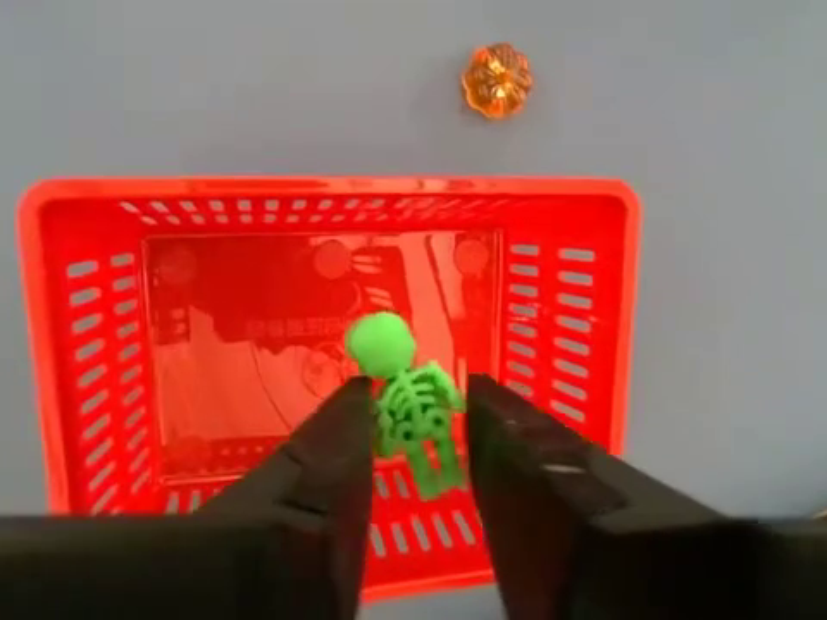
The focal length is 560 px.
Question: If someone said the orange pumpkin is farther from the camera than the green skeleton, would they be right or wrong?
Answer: right

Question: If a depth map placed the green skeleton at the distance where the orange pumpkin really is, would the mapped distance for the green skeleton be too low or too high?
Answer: too high

